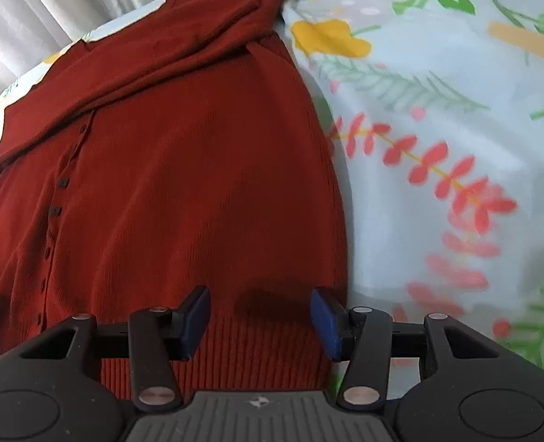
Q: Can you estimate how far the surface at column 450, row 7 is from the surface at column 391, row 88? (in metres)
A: 0.124 m
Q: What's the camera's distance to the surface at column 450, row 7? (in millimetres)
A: 227 mm
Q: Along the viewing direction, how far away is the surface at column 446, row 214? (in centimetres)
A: 16.3 cm
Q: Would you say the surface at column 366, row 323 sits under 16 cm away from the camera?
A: yes
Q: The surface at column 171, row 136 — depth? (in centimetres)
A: 25.0 cm
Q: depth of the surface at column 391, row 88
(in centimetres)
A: 20.5 cm
